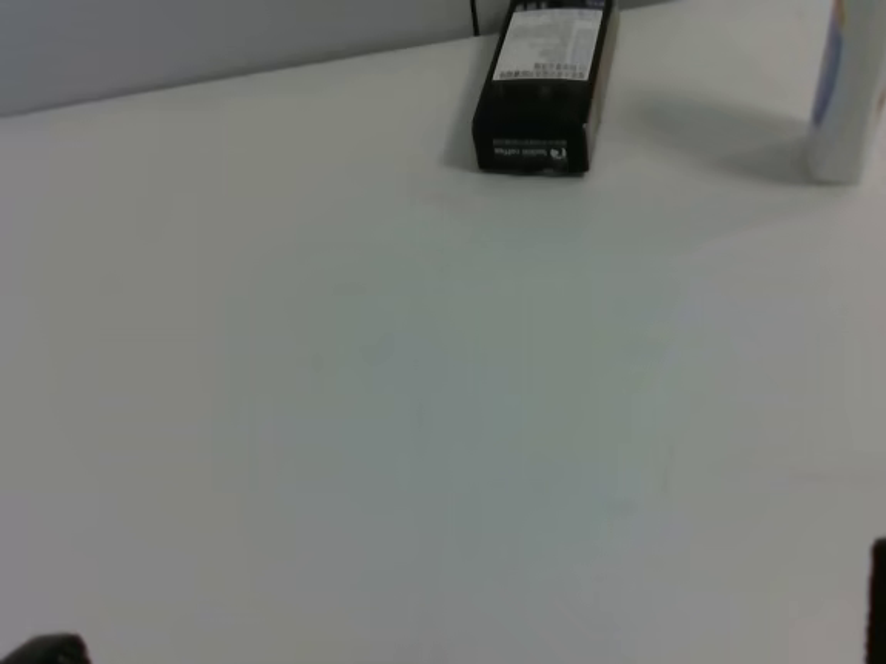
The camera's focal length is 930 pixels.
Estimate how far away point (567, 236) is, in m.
0.485
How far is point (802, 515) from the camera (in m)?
0.370
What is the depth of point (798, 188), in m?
0.492
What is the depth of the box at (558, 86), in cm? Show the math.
Physical span ≈ 6.4 cm
Endpoints: (489, 73), (604, 96)
Apparent span = √((604 − 489)² + (96 − 73)²) = 117 px
Distance from the camera = focal length × physical span / apparent span = 930 × 6.4 / 117 = 50.9 cm
